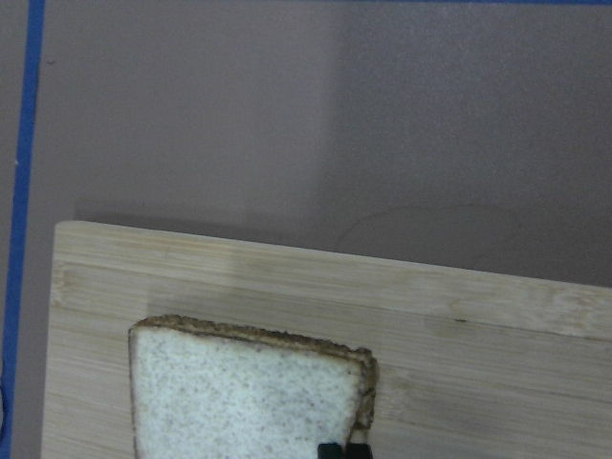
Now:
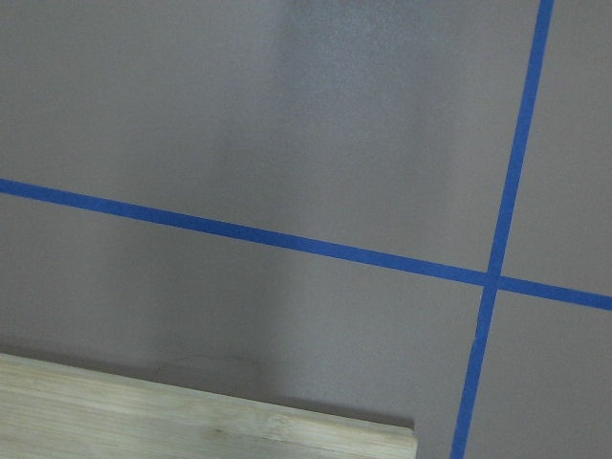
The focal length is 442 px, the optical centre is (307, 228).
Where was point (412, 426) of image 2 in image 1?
out of view
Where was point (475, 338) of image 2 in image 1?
out of view
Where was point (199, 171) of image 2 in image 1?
out of view
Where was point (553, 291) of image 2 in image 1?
out of view
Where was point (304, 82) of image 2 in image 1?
out of view
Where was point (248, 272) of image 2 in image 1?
[483, 56]
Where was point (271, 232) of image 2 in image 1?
out of view
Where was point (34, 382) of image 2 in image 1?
[165, 256]
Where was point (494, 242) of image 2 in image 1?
out of view
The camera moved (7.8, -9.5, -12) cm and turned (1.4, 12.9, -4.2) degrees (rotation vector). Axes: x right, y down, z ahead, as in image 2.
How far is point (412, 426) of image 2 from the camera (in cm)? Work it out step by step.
Match in image 1: out of view, so can't triangulate
Depth: about 32.0 cm
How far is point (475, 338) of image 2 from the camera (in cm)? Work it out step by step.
Match in image 1: out of view, so can't triangulate
Depth: about 32.1 cm
